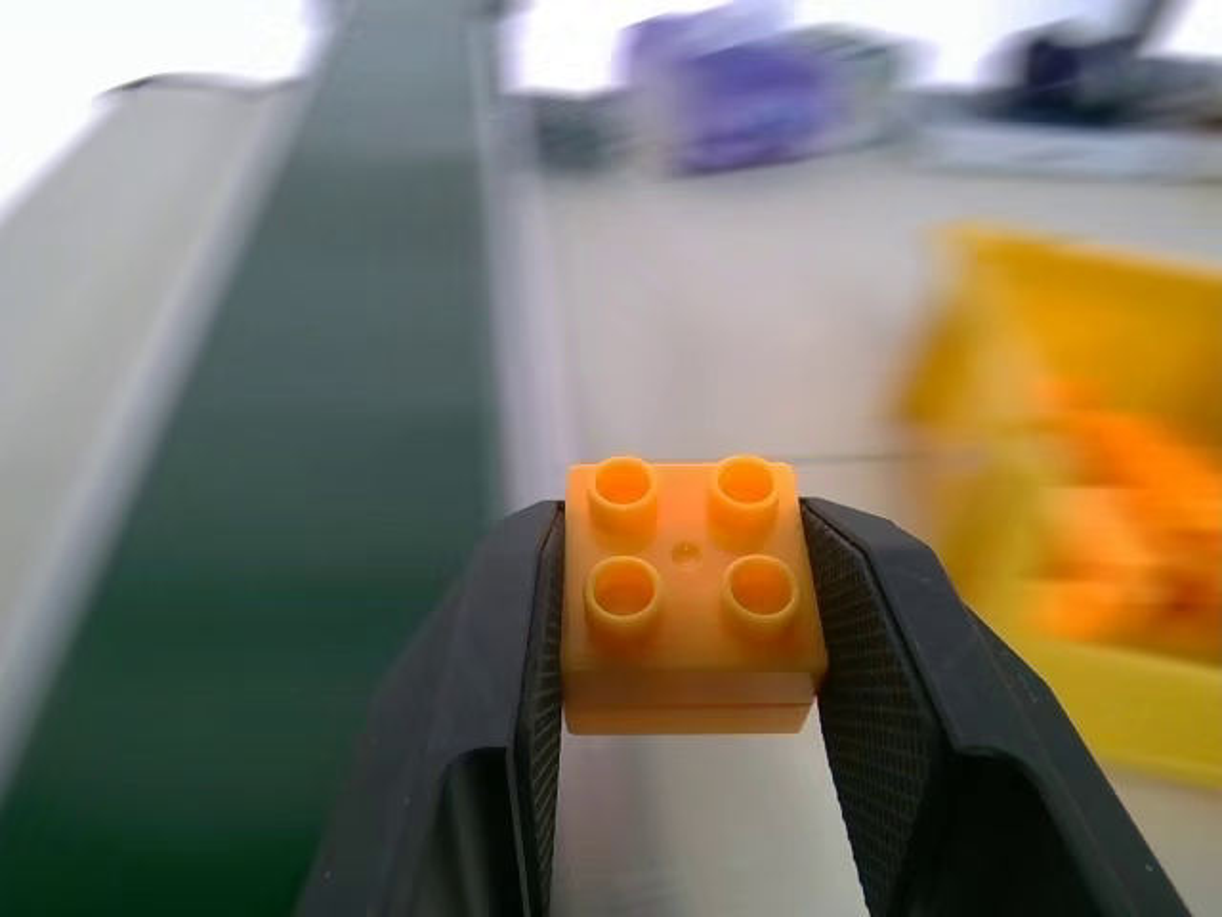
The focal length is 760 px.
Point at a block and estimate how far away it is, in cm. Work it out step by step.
Location: (694, 598)
Edge pixels: (692, 465), (694, 733)
Size in pixels = √((694 - 692)² + (733 - 465)²) = 268 px
Actual size ≈ 3.5 cm
Distance = focal length · actual size / size in pixels = 760 · 3.5 / 268 = 9.9 cm
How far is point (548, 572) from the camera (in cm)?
8.3
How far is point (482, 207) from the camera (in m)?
0.259
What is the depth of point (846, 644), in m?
0.080
